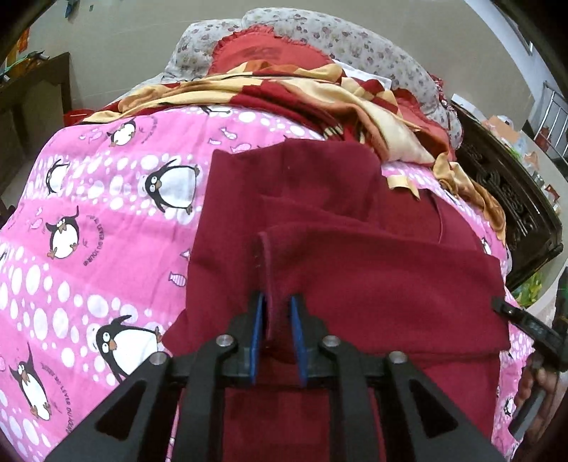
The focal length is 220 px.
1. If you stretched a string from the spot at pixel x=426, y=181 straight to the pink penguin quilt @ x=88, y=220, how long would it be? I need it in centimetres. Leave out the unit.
40.8
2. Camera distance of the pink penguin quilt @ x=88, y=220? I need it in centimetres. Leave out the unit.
13.7
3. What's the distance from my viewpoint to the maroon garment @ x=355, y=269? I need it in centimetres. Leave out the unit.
15.4
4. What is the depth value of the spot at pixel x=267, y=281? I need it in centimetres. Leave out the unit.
12.3
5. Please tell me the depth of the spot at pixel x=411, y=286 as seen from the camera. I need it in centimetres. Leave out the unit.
15.6
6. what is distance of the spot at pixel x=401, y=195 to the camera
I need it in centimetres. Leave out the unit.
19.5
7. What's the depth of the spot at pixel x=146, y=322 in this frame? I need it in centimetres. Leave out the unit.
12.3
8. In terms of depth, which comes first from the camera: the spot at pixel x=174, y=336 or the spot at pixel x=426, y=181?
spot at pixel x=174, y=336
